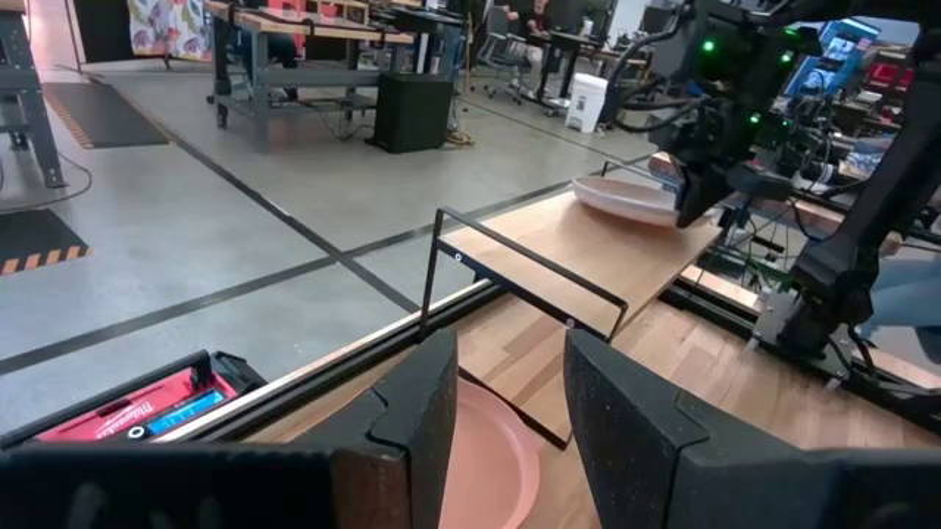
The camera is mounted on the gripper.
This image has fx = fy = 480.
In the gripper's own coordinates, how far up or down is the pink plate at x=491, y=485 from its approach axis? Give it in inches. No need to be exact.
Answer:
11 down
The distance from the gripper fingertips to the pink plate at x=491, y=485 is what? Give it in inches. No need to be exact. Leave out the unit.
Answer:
14
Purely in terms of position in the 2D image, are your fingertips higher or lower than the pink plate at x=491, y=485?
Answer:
higher
